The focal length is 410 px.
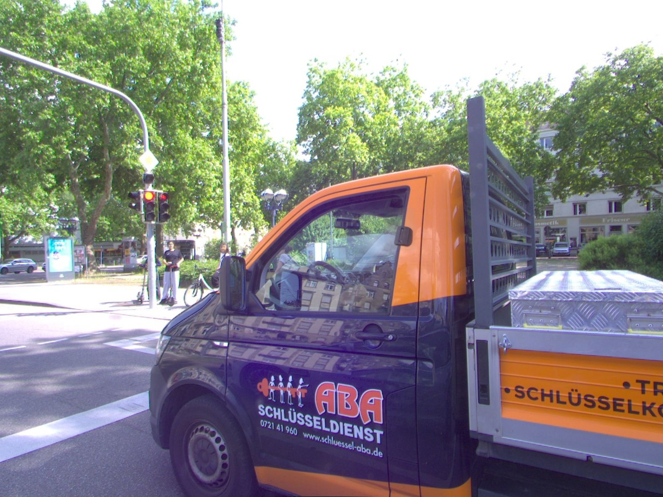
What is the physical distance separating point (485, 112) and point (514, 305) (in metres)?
1.98

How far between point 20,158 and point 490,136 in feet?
81.3

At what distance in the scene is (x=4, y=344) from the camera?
273 inches

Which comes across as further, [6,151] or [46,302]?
[6,151]

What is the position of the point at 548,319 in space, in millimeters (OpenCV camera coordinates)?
(1588, 495, 3001)

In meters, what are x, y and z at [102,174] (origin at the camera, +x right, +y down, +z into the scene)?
(-18.22, -5.69, 32.18)

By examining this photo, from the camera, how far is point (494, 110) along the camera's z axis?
1621 millimetres

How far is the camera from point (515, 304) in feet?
10.2

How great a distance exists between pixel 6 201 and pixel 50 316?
49.5 metres

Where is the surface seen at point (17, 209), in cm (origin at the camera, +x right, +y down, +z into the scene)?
(-3845, -462, 4910)

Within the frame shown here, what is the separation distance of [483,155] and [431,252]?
1.44 ft

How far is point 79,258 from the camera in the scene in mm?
24624

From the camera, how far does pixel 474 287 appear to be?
68.9 inches

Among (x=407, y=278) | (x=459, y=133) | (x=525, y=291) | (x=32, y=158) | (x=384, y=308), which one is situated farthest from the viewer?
(x=32, y=158)

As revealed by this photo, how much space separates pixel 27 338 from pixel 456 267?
8.67m

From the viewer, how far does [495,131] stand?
5.13 feet

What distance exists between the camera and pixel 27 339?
7.36m

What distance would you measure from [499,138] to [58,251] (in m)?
25.7

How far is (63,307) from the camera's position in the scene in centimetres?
1200

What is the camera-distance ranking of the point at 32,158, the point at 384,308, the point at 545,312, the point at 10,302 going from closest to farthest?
the point at 545,312 → the point at 384,308 → the point at 10,302 → the point at 32,158

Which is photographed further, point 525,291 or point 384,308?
point 384,308

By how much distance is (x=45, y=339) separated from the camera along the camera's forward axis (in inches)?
290

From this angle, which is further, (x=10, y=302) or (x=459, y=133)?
(x=10, y=302)
